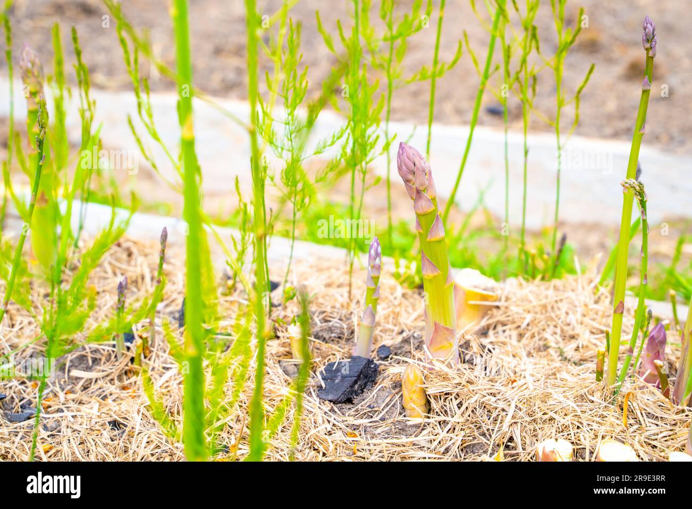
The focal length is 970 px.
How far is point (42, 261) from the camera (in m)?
0.77
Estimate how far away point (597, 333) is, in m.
0.73
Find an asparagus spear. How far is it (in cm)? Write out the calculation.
Location: (431, 255)
Edges: (411, 147), (446, 359)
Size in the image = √((446 - 411)² + (359 - 147)²) = 215 px
Real size ≈ 13.7 cm
Distance from the camera = focal length × real size / size in the image = 970 × 13.7 / 215 = 61.8 cm
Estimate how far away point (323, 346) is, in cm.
69.0
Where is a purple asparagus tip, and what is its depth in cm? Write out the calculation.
Location: (653, 354)
Edges: (647, 382), (660, 323)
Size in the image = √((660 - 647)² + (382 - 323)²) = 60 px
Real size ≈ 4.0 cm
Distance from the camera = focal length × real size / size in the image = 970 × 4.0 / 60 = 64.7 cm
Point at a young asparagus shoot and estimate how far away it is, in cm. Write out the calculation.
Location: (627, 202)
Edges: (610, 384), (649, 18)
Size in the image = √((649 - 610)² + (384 - 18)²) = 368 px
Real size ≈ 22.9 cm
Distance from the camera = focal length × real size / size in the image = 970 × 22.9 / 368 = 60.4 cm
